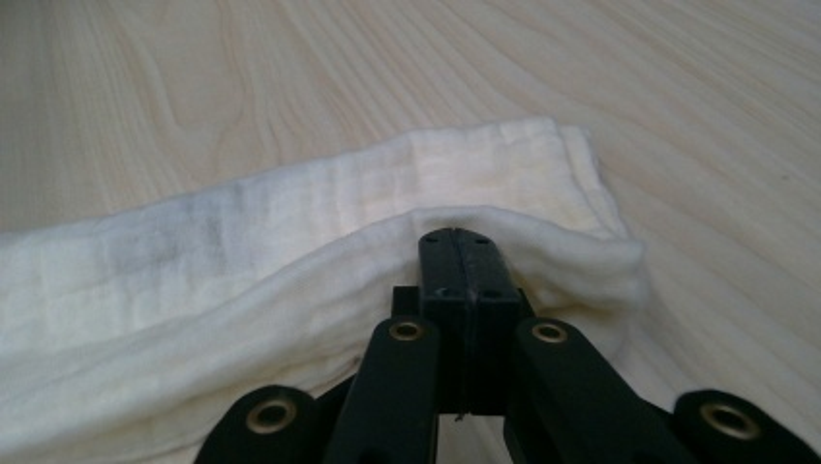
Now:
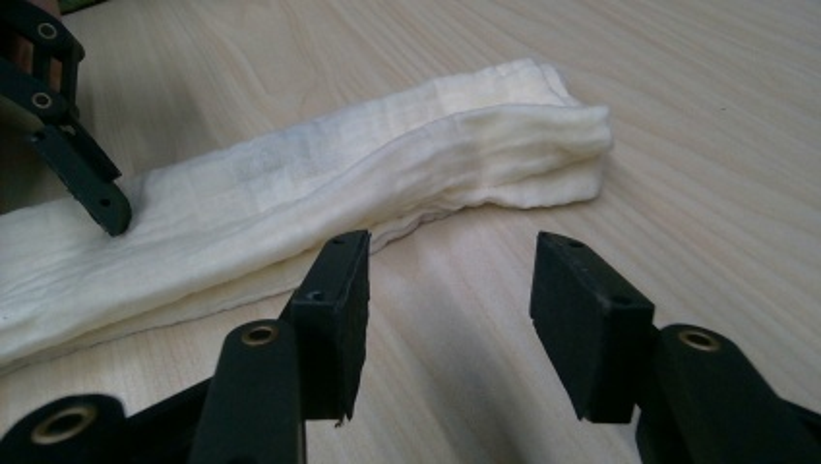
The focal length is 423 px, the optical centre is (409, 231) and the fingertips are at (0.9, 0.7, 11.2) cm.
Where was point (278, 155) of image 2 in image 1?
[174, 238]
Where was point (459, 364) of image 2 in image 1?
out of view
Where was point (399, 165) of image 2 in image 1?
[317, 295]
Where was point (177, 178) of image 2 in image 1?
[25, 256]
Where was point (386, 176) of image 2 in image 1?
[294, 313]
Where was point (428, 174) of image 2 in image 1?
[363, 309]
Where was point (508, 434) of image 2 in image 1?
out of view
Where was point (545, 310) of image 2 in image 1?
out of view
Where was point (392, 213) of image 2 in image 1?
[308, 358]
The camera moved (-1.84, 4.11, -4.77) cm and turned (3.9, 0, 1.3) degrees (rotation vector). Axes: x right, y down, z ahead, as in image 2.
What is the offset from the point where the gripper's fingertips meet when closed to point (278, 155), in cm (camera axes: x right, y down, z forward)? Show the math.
Same point in image 1: (174, 238)
Lens distortion: small
Without the rotation = (174, 238) rotated by (-3.9, 0, -1.3) degrees = (174, 272)
Disparity in y = 272 - 155 = 117 px
Pixels from centre = 272 - 231 = 41 px
Depth = (focal length × move down - pixels from centre × move ahead) / disparity = (423 × 4.11 - 41 × (-4.77)) / 117 = (1738.53 - (-195.57)) / 117 = 1934.1 / 117 = 16.5 cm
Right of the camera = (x - centre x) × depth / focal length = (278 - 409) × 16.5 / 423 = -5.1 cm
Down from the camera = (y - centre y) × depth / focal length = (155 - 231) × 16.5 / 423 = -3.0 cm
Offset = (right, down, depth) - fingertips = (-5.1, -3.0, 16.5) - (0.9, 0.7, 11.2) = (-6.0, -3.7, 5.3) cm
Would the fingertips close on that exact spot? no
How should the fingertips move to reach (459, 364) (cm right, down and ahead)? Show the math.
Same point in image 1: out of view, so can't triangulate
Depth ≈ 12.7 cm
Right of the camera = (x - centre x) × depth / focal length = (459 - 409) × 12.7 / 423 = 1.5 cm
Down from the camera = (y - centre y) × depth / focal length = (364 - 231) × 12.7 / 423 = 4.0 cm
Offset = (right, down, depth) - fingertips = (1.5, 4.0, 12.7) - (0.9, 0.7, 11.2) = (0.6, 3.3, 1.5) cm
Would the fingertips close on that exact spot? no
